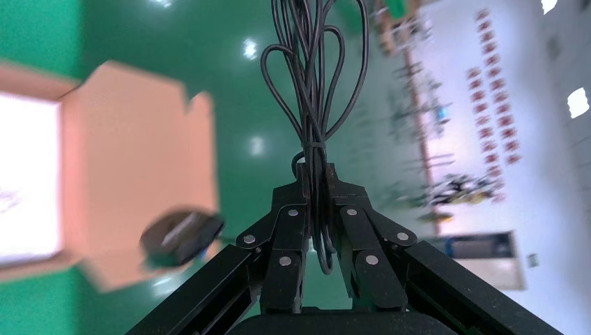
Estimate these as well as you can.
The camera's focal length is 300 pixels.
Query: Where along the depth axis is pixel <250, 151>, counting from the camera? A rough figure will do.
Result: From where the picture was taken, pixel <250, 151> is about 602 millimetres away.
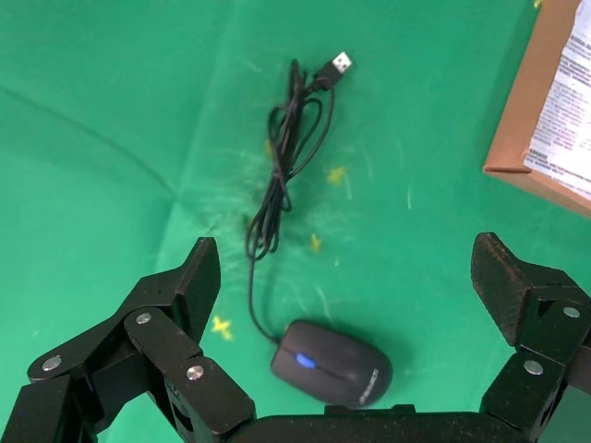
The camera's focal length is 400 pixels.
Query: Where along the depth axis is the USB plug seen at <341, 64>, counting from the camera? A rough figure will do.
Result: From where the picture was taken, the USB plug seen at <341, 64> is about 301 millimetres away.
